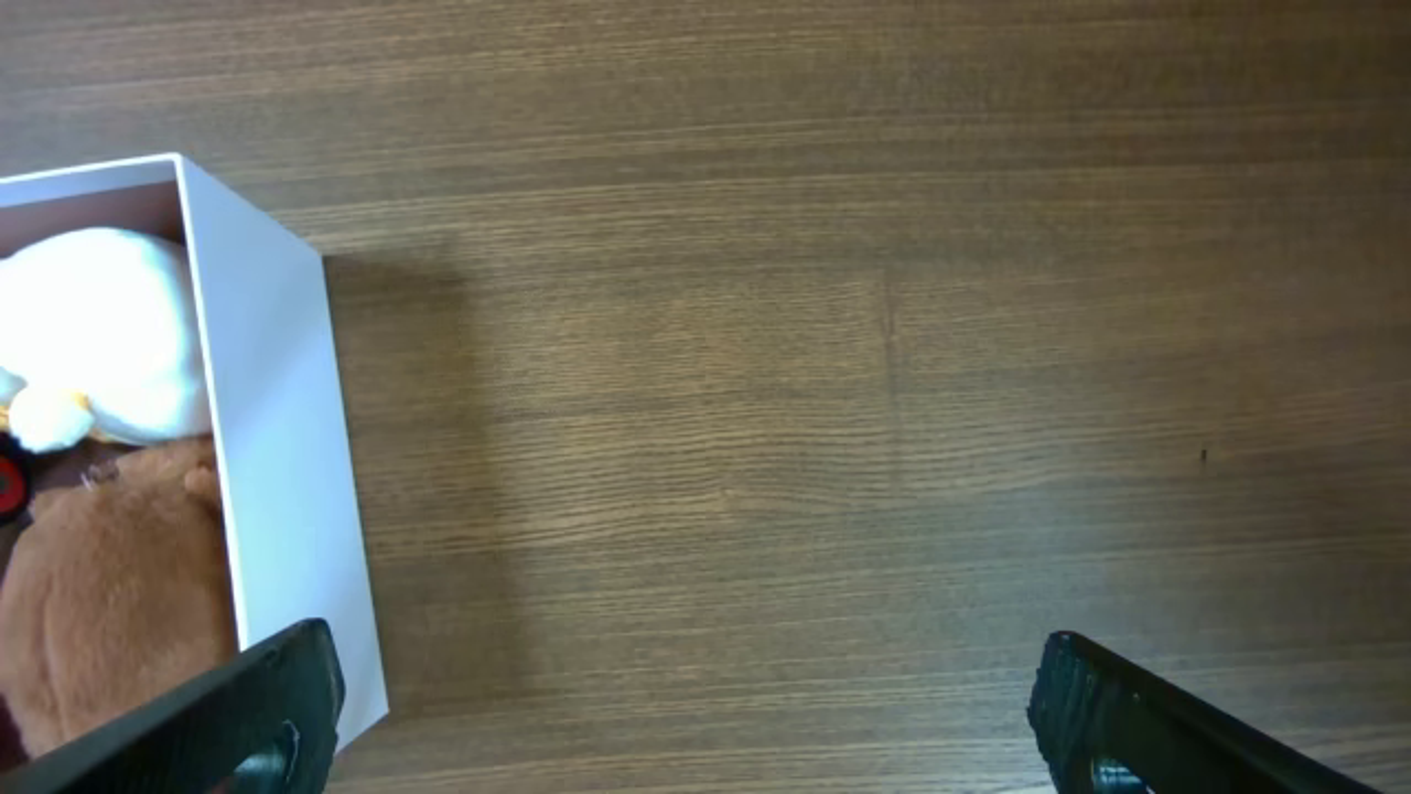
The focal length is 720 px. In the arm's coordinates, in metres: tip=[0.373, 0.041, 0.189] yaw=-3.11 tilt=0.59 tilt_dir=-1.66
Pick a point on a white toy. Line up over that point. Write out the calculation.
White toy: at (100, 338)
Spot straight below the gripper: (662, 555)
Gap right in the image ~ -0.176 m
Gap up in the image ~ 0.069 m
Image right, in the arm's axes = (cos(yaw), sin(yaw)) = (cos(-3.11), sin(-3.11)) = (-1.000, -0.032)
Image up, in the arm's axes = (-sin(yaw), cos(yaw)) = (0.032, -1.000)
Move = gap right * image right + gap up * image up = -0.176 * (-1.000, -0.032) + 0.069 * (0.032, -1.000) = (0.178, -0.063) m
Goal = tip + move = (0.373, 0.041) + (0.178, -0.063) = (0.551, -0.022) m
Distance to move = sqrt(0.178**2 + (-0.063)**2) = 0.189 m
Lined up before the move (within 0.02 m)? 0.189 >= 0.02, so no
